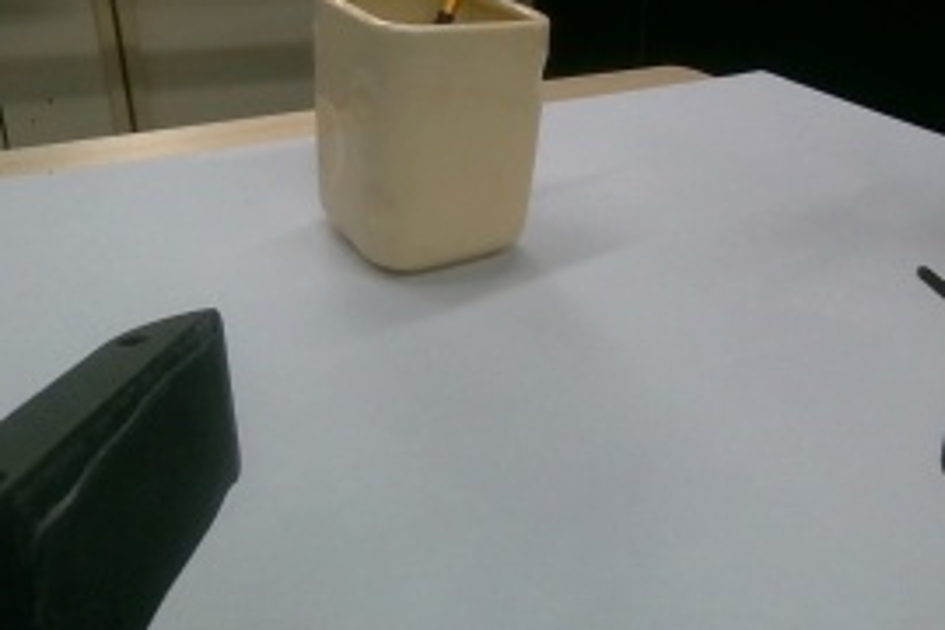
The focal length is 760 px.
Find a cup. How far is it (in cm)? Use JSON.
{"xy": [432, 120], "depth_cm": 29.4}
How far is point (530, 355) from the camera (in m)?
0.293
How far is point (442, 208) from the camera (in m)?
0.318
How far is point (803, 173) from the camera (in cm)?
49.6
